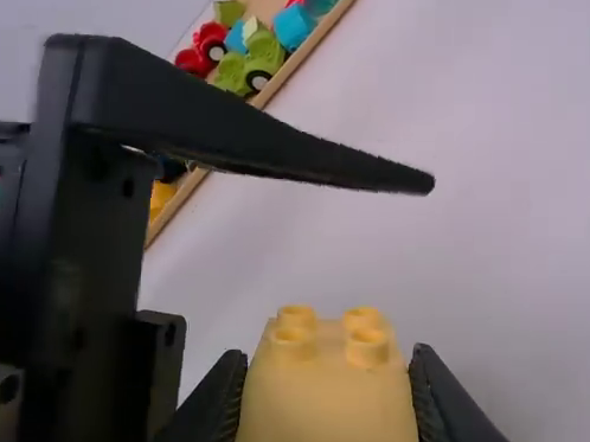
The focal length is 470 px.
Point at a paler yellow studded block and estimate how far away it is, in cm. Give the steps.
Pixel: (327, 416)
Edge pixels: (243, 394), (410, 394)
Span in the image = 410 - 243 = 167 px
Actual span ≈ 2.9 cm
Distance from the camera = focal length · actual span / span in the image = 470 · 2.9 / 167 = 8.2 cm
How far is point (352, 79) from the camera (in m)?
0.384
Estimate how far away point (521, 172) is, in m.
0.245
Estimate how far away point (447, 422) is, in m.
0.065
